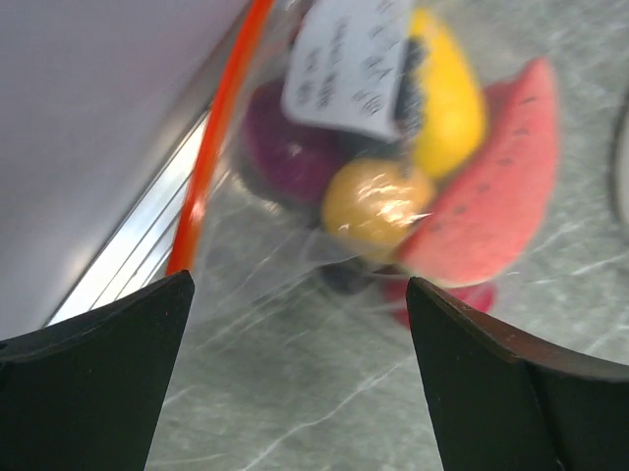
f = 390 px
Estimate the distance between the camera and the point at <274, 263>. I'd say 0.283 m.
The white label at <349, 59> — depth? 0.185 m from the camera.
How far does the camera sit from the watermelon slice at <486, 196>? It's 0.211 m away.
